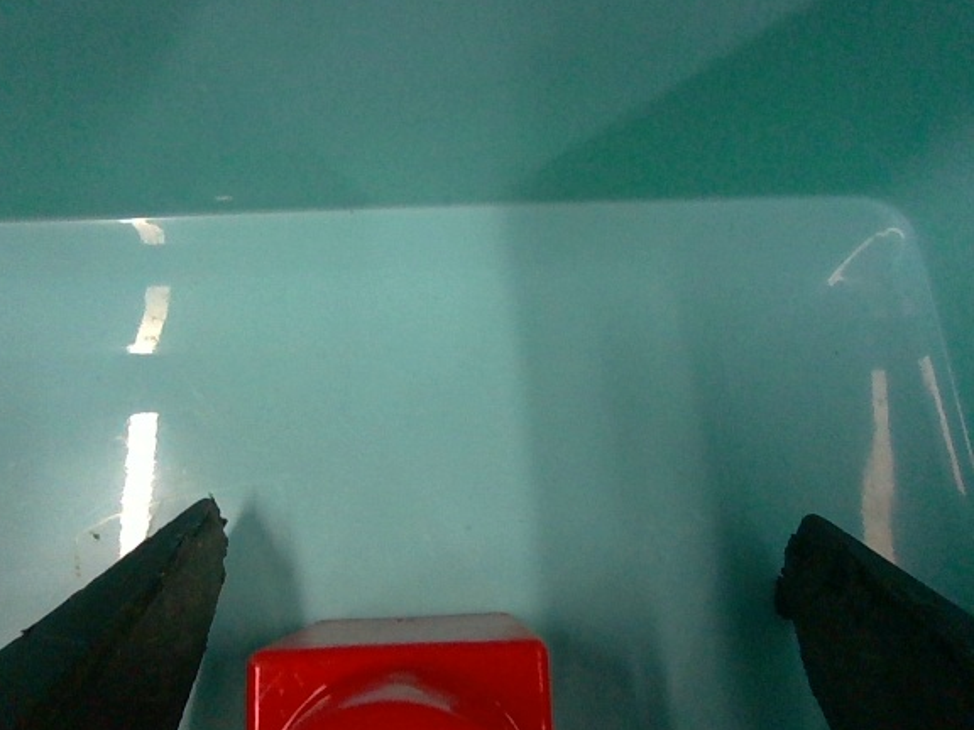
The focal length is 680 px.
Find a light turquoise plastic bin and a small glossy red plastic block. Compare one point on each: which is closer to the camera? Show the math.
Light turquoise plastic bin: at (521, 277), depth ≈ 12.0 cm
Small glossy red plastic block: at (416, 688), depth ≈ 6.9 cm
Comparison: 6.9 < 12.0
Answer: small glossy red plastic block
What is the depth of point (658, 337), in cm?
11.7
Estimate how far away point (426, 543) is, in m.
0.107
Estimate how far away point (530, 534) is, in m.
0.108
